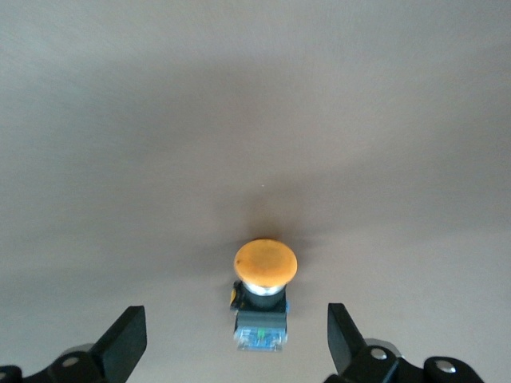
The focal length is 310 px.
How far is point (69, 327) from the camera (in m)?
0.25
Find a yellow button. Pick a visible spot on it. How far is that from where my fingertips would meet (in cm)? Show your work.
Where the fingertips would meet: pixel (238, 311), depth ≈ 16.4 cm
Yellow button: pixel (265, 262), depth ≈ 19.0 cm
Ahead = object depth - fingertip depth = 19.0 - 16.4 = 2.6 cm
Right of the fingertips ≈ 1.5 cm
Down from the fingertips ≈ -2.0 cm
Straight-line distance = sqrt(ahead^2 + right^2 + down^2) = sqrt(2.6^2 + 1.5^2 + (-2.0)^2) = 3.6 cm
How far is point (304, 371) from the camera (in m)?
0.28
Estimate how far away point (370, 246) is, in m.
0.21
